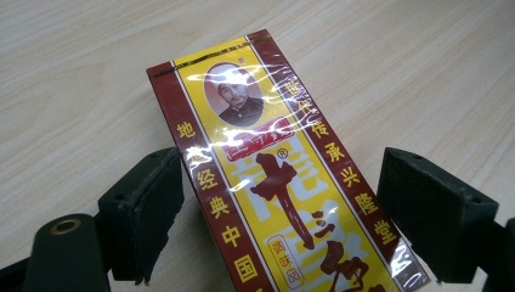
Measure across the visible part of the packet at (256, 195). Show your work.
Real span ≈ 5.8 cm
Opposite edges: (210, 226), (340, 142)
Span in the image = sqrt((340 - 210)^2 + (226 - 142)^2) = 155 px
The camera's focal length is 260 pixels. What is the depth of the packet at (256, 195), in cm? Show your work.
Depth = focal length * real span / span in the image = 260 * 5.8 / 155 = 9.7 cm
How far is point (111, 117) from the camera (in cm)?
13.1
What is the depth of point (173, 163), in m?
0.087
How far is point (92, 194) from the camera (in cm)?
11.6
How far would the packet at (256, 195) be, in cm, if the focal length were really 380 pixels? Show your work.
Depth = focal length * real span / span in the image = 380 * 5.8 / 155 = 14.2 cm
